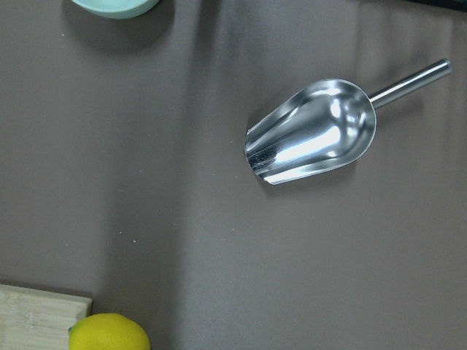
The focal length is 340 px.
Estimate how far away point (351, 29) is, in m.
0.416
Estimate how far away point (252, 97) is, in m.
0.411
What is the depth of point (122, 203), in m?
0.402
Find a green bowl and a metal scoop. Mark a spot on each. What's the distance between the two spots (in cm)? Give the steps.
Green bowl: at (115, 11), depth ≈ 35.4 cm
Metal scoop: at (323, 127), depth ≈ 38.3 cm
Gap in the image plane ≈ 25.5 cm
Depth gap = 38.3 − 35.4 = 2.9 cm
Total distance = √(gap in the image plane² + depth gap²) = √(25.5² + 2.9²) = 25.7 cm
